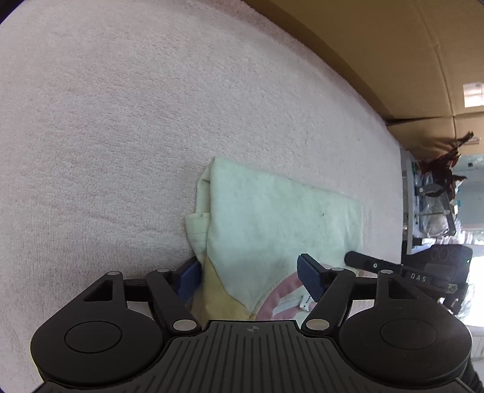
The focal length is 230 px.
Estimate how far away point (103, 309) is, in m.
0.060
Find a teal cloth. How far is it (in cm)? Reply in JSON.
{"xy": [254, 220], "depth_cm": 16.2}
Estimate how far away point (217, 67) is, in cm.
16.8
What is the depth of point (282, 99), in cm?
21.3
